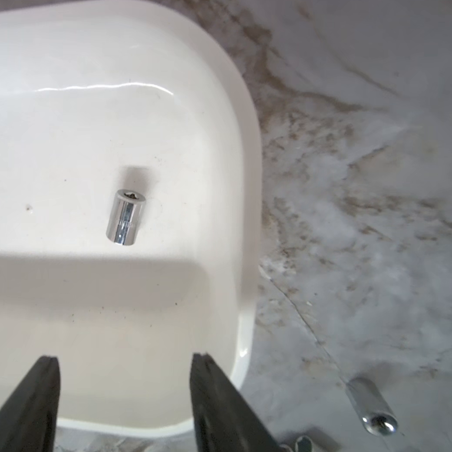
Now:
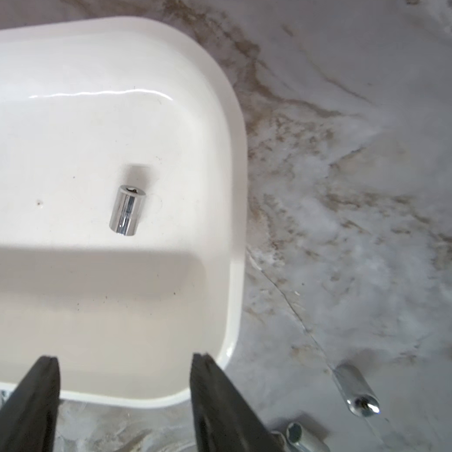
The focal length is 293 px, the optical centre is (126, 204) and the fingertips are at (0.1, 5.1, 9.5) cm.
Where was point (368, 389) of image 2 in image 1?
[385, 405]
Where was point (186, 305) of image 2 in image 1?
[189, 316]
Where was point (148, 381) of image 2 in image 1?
[149, 408]
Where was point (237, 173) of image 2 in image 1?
[249, 174]
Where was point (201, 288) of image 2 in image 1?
[205, 298]
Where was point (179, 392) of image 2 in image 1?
[182, 421]
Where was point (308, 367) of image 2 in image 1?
[319, 380]
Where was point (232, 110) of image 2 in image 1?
[243, 104]
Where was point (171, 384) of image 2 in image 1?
[174, 410]
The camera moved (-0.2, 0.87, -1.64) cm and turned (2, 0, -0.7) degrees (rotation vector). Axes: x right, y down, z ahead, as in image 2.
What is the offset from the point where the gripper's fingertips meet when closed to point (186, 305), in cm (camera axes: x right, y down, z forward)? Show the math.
In image 1: (189, 316)
Lens distortion: small
Corrected for the turn = (189, 316) rotated by (-2, 0, 0.7) degrees = (188, 329)
Shift in y = 329 − 305 = 24 px
Pixels from centre = 329 − 204 = 125 px
Depth = (focal length × move down − pixels from centre × move ahead) ÷ shift = (293 × 0.87 − 125 × (-1.64)) ÷ 24 = (254.91 − (-205)) ÷ 24 = 459.91 ÷ 24 = 19.2 cm
Right of the camera ≈ 3.9 cm
Down from the camera ≈ 6.2 cm
From the fingertips = (right, down, depth) − fingertips = (3.9, 6.2, 19.2) − (0.1, 5.1, 9.5) = (3.8, 1.1, 9.7) cm
If I closed now, would that point be between the fingertips? no
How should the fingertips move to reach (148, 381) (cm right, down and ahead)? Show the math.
In image 1: (149, 408)
Lens distortion: small
Corrected for the turn = (149, 408) rotated by (-2, 0, 0.7) degrees = (147, 424)
Shift in y = 424 − 381 = 43 px
Pixels from centre = 424 − 204 = 220 px
Depth = (focal length × move down − pixels from centre × move ahead) ÷ shift = (293 × 0.87 − 220 × (-1.64)) ÷ 43 = (254.91 − (-360.8)) ÷ 43 = 615.71 ÷ 43 = 14.3 cm
Right of the camera ≈ 1.1 cm
Down from the camera ≈ 8.1 cm
From the fingertips = (right, down, depth) − fingertips = (1.1, 8.1, 14.3) − (0.1, 5.1, 9.5) = (1.0, 3.0, 4.8) cm
If I closed now, would that point be between the fingertips? no
